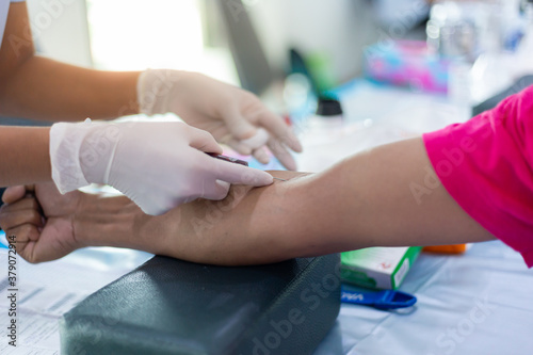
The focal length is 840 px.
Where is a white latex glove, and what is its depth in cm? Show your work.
Pixel: (146, 162)
Edges: (50, 149), (272, 179)
Size in pixels = √((272 − 50)² + (179 − 149)²) = 224 px
Real size ≈ 22.6 cm
Depth = focal length × real size ÷ size in pixels = 840 × 22.6 ÷ 224 = 84.8 cm
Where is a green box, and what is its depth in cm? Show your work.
Pixel: (377, 265)
Edges: (341, 271), (416, 258)
Size in pixels = √((416 − 341)² + (271 − 258)²) = 76 px
Real size ≈ 8.4 cm
Depth = focal length × real size ÷ size in pixels = 840 × 8.4 ÷ 76 = 92.8 cm
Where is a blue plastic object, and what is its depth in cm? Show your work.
Pixel: (378, 299)
Edges: (340, 296), (416, 301)
Size in pixels = √((416 − 340)² + (301 − 296)²) = 76 px
Real size ≈ 8.2 cm
Depth = focal length × real size ÷ size in pixels = 840 × 8.2 ÷ 76 = 90.6 cm
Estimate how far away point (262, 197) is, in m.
0.884
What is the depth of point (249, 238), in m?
0.863
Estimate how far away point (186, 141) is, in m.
0.859
